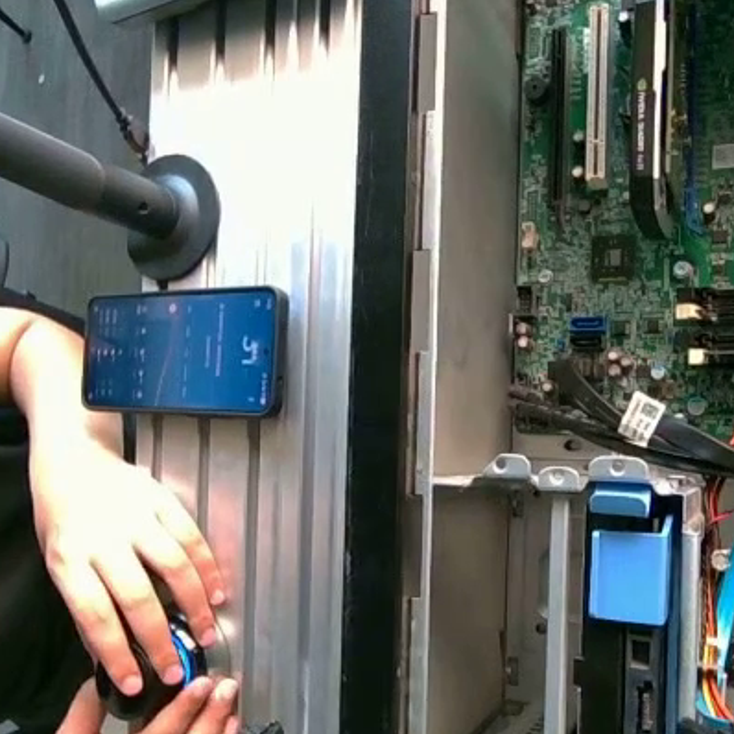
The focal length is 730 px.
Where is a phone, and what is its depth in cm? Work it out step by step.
Pixel: (200, 353)
Edge pixels: (185, 292), (185, 414)
Apparent span = 414 − 292 = 122 px
Real span ≈ 7.8 cm
Depth = focal length × real span / apparent span = 730 × 7.8 / 122 = 46.7 cm
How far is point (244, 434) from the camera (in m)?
0.457
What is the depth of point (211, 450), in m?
0.467
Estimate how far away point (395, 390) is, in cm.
22.2
